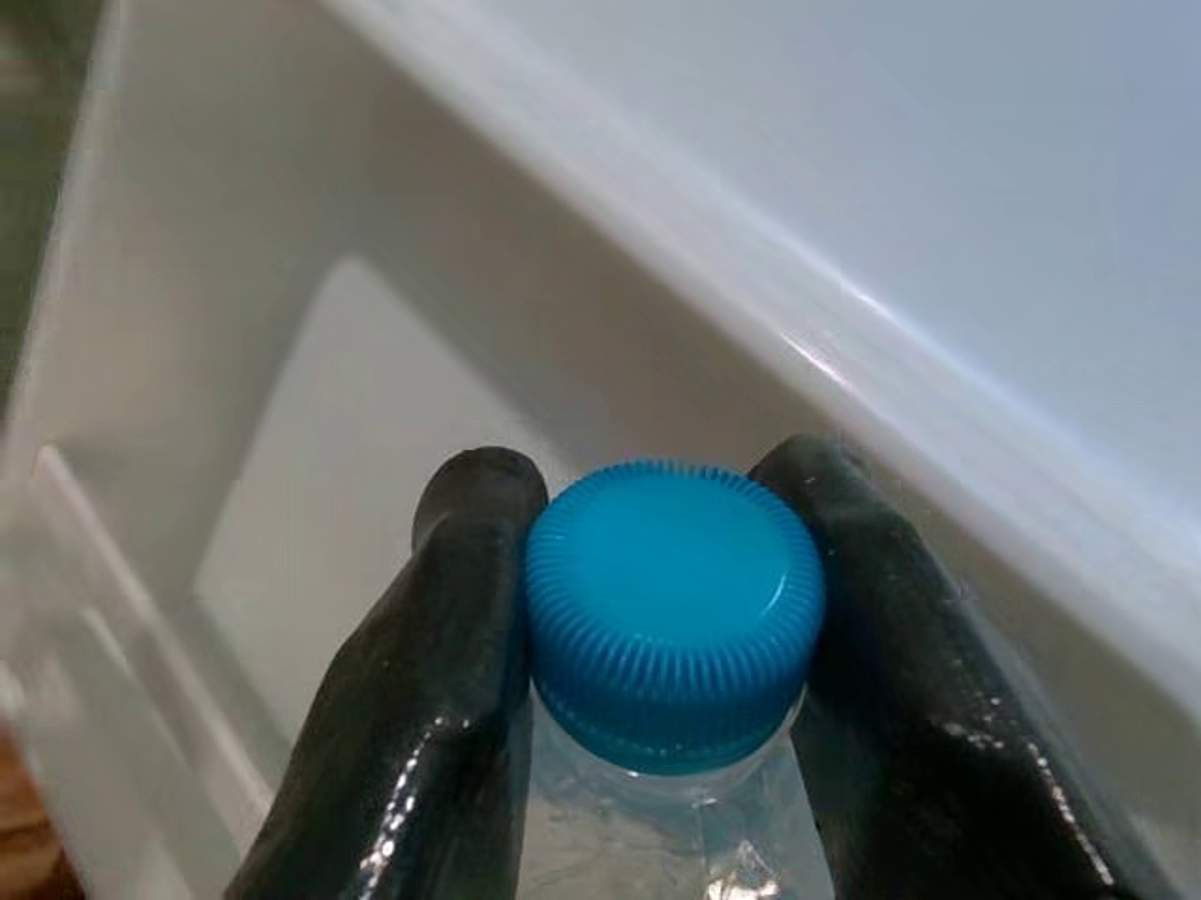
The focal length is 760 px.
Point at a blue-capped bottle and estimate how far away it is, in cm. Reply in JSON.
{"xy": [672, 576], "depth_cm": 7.0}
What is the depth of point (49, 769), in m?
0.292
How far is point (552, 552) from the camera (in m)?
0.072
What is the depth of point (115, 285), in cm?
27.7
